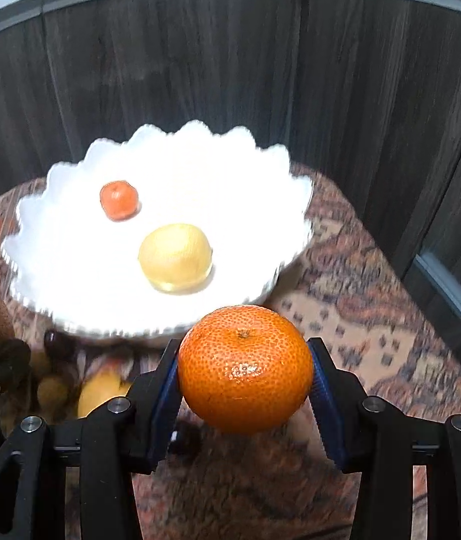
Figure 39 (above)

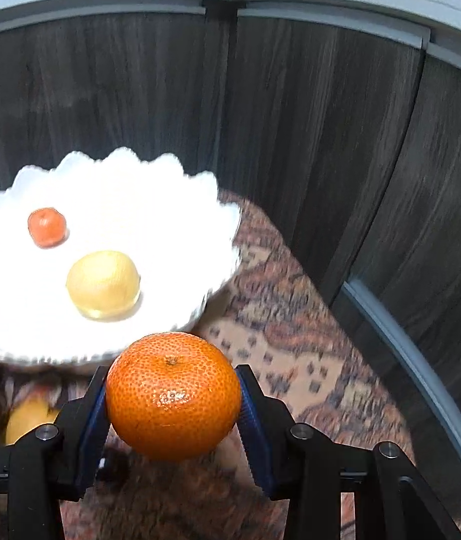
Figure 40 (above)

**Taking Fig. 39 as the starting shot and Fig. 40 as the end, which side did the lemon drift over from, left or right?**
right

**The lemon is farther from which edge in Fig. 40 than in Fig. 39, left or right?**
right

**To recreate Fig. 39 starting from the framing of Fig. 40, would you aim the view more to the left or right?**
left

